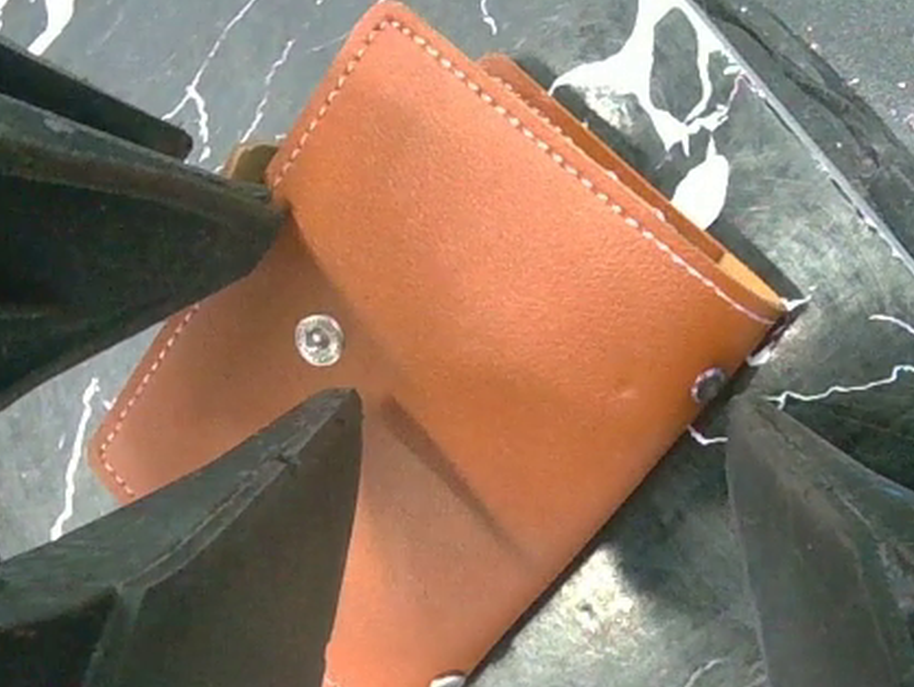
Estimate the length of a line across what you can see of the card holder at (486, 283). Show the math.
True span ~ 7.1 cm
Edges: (272, 249), (594, 532)
Span in the image = sqrt((594 - 272)**2 + (532 - 249)**2) = 429 px
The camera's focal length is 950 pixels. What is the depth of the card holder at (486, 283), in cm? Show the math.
Distance = focal length * true span / span in the image = 950 * 7.1 / 429 = 15.7 cm
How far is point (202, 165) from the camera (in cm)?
20.6
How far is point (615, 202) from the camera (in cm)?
14.3
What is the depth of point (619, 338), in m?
0.145
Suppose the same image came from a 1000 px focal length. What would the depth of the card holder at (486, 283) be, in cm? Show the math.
Distance = focal length * true span / span in the image = 1000 * 7.1 / 429 = 16.6 cm
